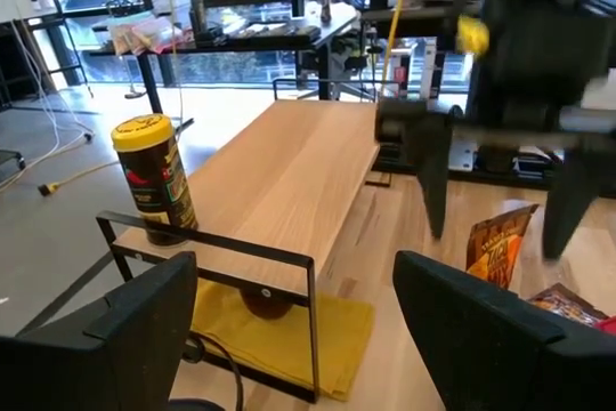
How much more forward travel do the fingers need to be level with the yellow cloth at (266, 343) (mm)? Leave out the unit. 233
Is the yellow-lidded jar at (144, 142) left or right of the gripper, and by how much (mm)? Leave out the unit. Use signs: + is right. -94
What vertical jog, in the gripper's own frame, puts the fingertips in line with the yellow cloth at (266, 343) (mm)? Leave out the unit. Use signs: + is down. 219
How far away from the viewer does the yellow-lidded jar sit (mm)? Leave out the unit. 276
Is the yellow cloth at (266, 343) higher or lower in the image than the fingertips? lower
